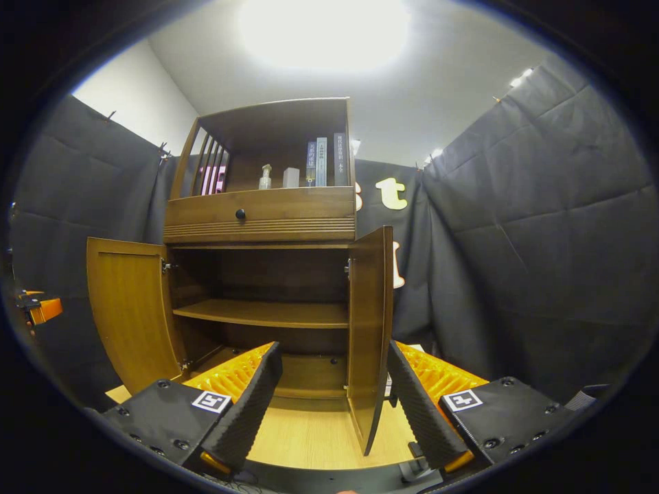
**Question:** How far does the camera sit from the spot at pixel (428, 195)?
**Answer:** 1331mm.

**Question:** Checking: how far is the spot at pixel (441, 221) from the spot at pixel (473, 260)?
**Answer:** 407mm.

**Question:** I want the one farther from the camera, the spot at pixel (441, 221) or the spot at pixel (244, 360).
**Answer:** The spot at pixel (441, 221).

